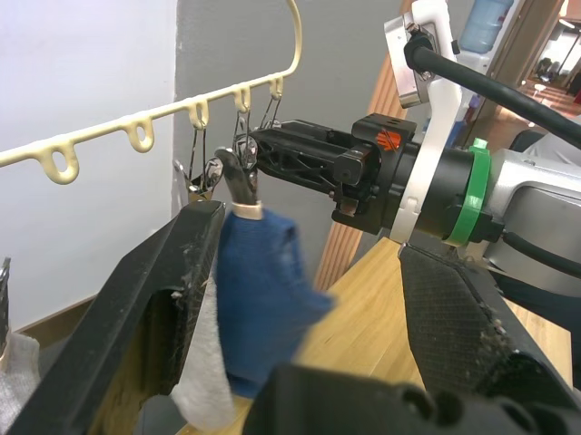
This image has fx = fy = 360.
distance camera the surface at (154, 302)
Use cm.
Close to 6.1 cm.
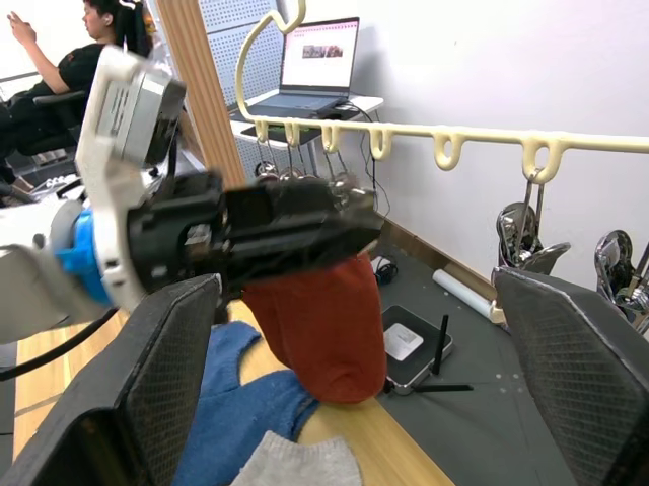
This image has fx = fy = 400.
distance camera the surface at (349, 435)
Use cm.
Close to 33.7 cm.
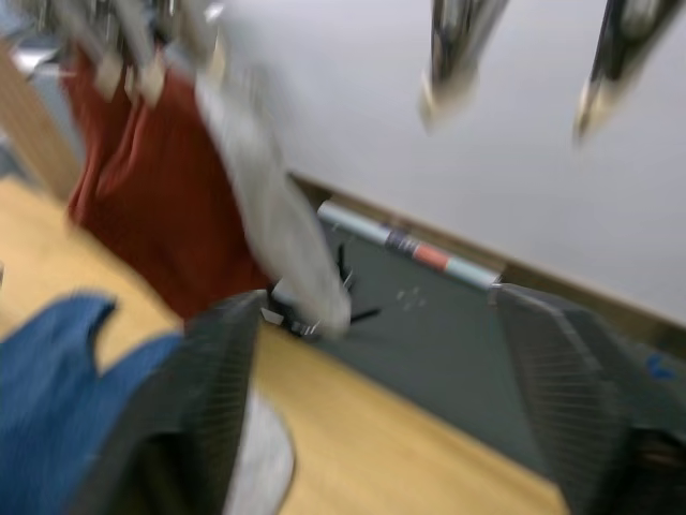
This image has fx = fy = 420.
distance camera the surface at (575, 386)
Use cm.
Close to 7.0 cm.
